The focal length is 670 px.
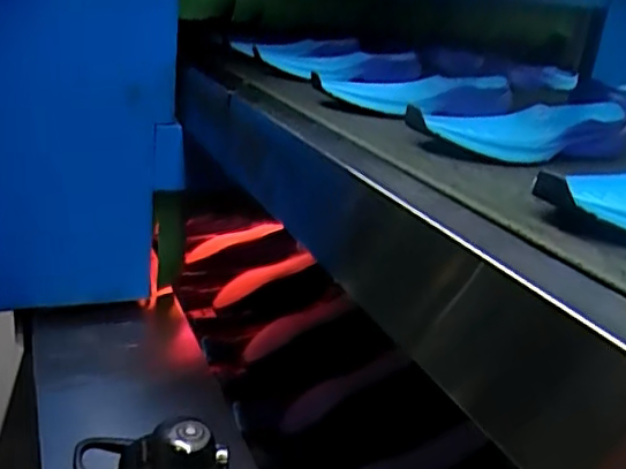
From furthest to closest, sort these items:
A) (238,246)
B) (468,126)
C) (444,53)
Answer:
1. (444,53)
2. (238,246)
3. (468,126)

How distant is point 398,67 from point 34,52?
55.5cm

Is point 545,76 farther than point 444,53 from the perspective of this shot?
No

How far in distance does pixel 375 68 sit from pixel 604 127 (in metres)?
0.413

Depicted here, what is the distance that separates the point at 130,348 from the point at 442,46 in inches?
35.67

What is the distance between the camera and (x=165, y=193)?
967 mm

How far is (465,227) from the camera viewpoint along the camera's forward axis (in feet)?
1.514

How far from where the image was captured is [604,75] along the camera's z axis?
129.8 centimetres

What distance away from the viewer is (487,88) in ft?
2.763

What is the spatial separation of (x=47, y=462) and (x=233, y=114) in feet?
1.475

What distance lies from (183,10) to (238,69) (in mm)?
115

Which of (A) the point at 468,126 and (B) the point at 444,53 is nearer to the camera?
(A) the point at 468,126

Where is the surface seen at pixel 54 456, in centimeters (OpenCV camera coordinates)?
(-28.8, 24.8, 74.4)

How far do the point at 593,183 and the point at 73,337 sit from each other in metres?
0.730

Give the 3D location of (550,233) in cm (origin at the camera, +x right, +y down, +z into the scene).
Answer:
(15.9, -0.1, 45.2)

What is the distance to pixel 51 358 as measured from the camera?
90.4 centimetres

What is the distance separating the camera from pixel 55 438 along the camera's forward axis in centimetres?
77.9

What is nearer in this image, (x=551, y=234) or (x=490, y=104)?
(x=551, y=234)

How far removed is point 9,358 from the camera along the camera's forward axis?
955 mm

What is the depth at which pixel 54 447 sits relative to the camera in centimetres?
76.2

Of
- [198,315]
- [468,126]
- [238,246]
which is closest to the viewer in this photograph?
[468,126]

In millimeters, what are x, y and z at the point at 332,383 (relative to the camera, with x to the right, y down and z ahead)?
(28, 214, 967)

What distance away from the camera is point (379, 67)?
1021 mm
